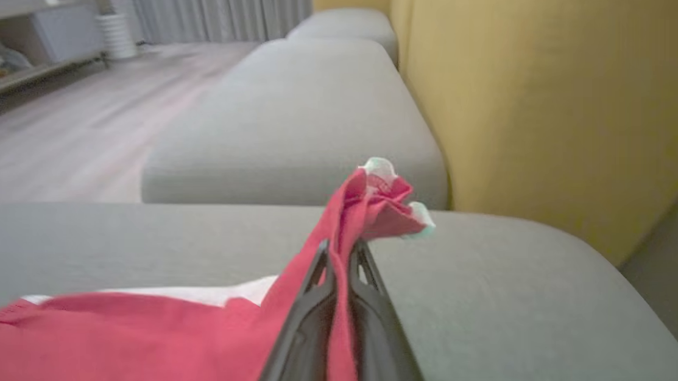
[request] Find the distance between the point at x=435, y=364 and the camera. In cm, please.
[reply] Somewhere near 19.5 cm.
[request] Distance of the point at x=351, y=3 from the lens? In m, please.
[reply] It's roughly 2.428 m from the lens.
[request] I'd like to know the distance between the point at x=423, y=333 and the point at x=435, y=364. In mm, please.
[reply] ~23 mm
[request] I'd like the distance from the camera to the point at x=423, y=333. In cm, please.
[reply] 21.4 cm or so.
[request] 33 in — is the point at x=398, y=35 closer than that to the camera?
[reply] no
